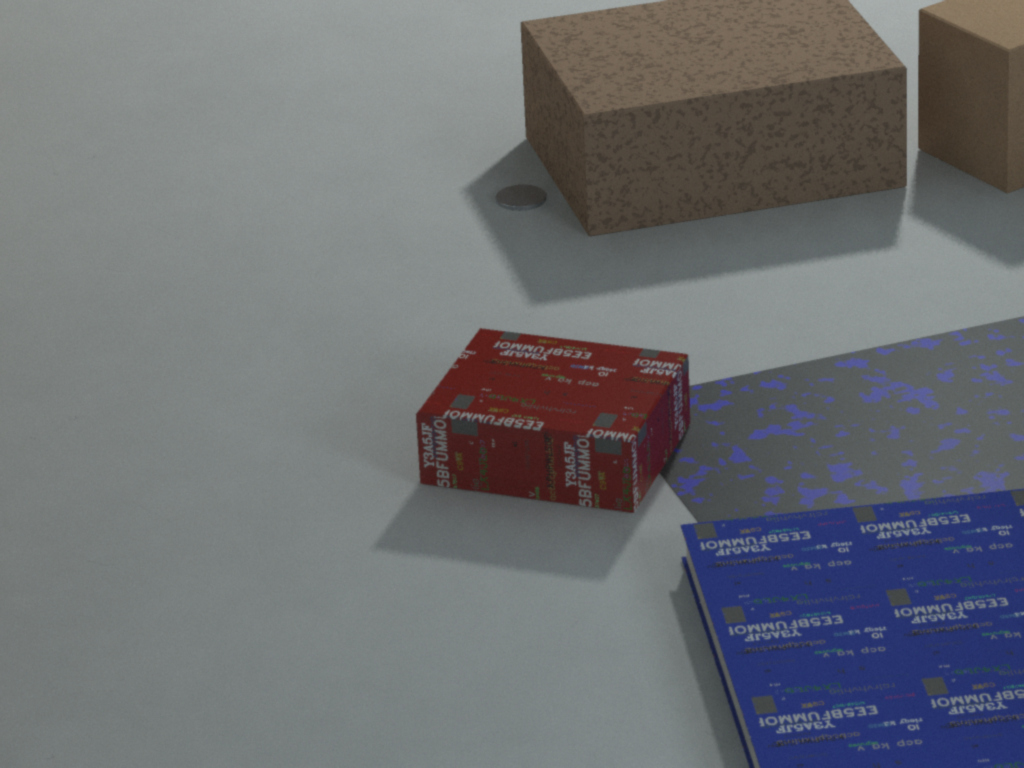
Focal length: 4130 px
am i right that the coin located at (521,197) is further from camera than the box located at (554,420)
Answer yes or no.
Yes.

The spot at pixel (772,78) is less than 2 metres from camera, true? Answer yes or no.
Yes.

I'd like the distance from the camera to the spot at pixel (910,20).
Looks like 1.85 metres.

